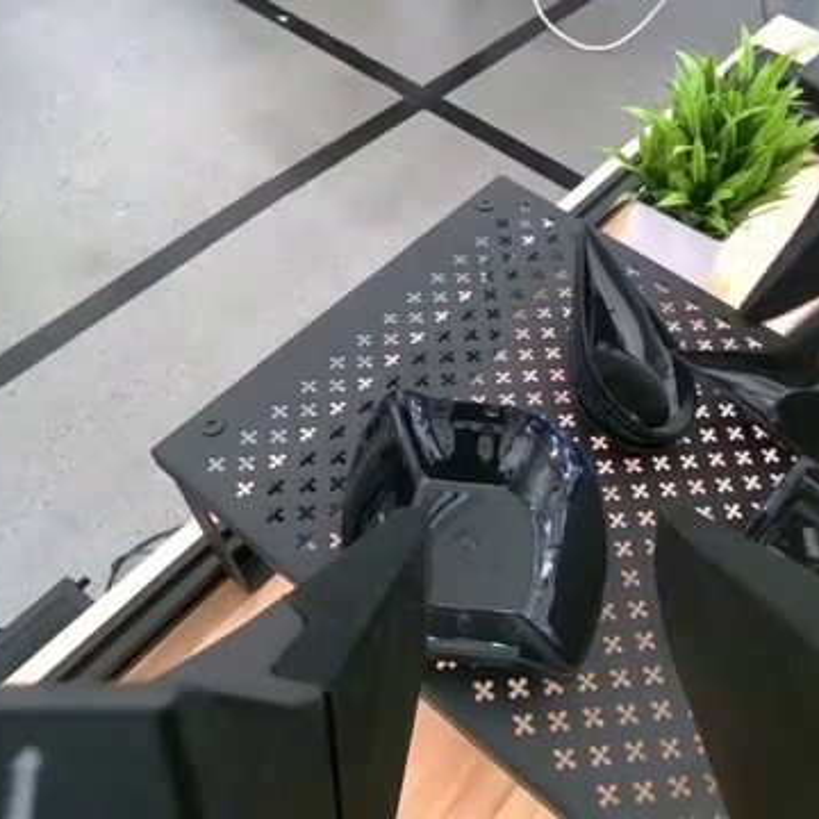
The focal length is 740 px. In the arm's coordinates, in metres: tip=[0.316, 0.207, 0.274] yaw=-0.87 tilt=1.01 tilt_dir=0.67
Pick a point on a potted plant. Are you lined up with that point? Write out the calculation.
Potted plant: pixel (726, 146)
Going straight down, the gripper lands at: (491, 769)
Error right in the picture ≈ 0.136 m
Error up in the picture ≈ 0.324 m
Picture right, in the arm's axes = (cos(yaw), sin(yaw)) = (cos(-0.87), sin(-0.87)) = (0.645, -0.764)
Picture up, in the arm's axes = (-sin(yaw), cos(yaw)) = (0.764, 0.645)
Move = error right · picture right + error up · picture up = 0.136 · (0.645, -0.764) + 0.324 · (0.764, 0.645) = (0.335, 0.105) m
Goal = tip + move = (0.316, 0.207) + (0.335, 0.105) = (0.651, 0.312) m
Length of the move = √(0.335² + 0.105²) = 0.351 m
Lined up (within 0.02 m)? 0.351 ≥ 0.02, so no
